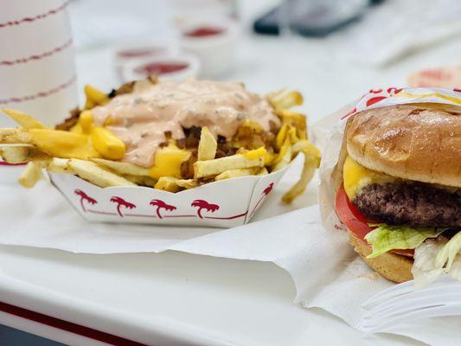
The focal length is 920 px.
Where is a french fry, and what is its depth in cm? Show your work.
Location: (226, 164)
Endpoints: (194, 170), (264, 157)
Size in the image = sqrt((264 - 194)**2 + (170 - 157)**2) = 71 px
Actual size ~ 4.2 cm
Depth = focal length * actual size / size in the image = 920 * 4.2 / 71 = 54.4 cm
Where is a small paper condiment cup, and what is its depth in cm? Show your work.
Location: (155, 67)
Endpoints: (121, 70), (199, 65)
Size in the image = sqrt((199 - 121)**2 + (70 - 65)**2) = 78 px
Actual size ~ 7.0 cm
Depth = focal length * actual size / size in the image = 920 * 7.0 / 78 = 82.6 cm
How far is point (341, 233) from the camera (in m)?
0.547
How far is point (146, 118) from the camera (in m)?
0.583
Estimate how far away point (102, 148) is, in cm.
56.2
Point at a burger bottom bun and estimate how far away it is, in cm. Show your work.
Location: (385, 262)
Endpoints: (349, 242), (412, 277)
Size in the image = sqrt((412 - 349)**2 + (277 - 242)**2) = 72 px
Actual size ~ 3.9 cm
Depth = focal length * actual size / size in the image = 920 * 3.9 / 72 = 49.8 cm
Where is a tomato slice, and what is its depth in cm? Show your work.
Location: (357, 220)
Endpoints: (335, 201), (412, 256)
Size in the image = sqrt((412 - 335)**2 + (256 - 201)**2) = 95 px
Actual size ~ 5.4 cm
Depth = focal length * actual size / size in the image = 920 * 5.4 / 95 = 52.3 cm
